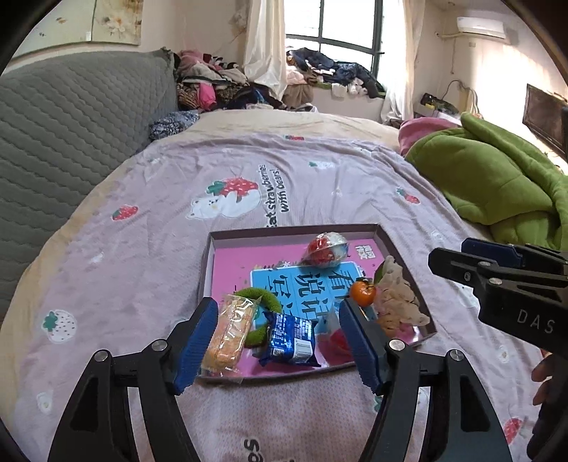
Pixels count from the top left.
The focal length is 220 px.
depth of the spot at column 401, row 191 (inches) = 19.9
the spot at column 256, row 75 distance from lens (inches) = 65.3
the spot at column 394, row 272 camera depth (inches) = 9.5
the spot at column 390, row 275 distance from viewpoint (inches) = 9.5
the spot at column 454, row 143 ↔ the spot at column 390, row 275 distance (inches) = 24.2
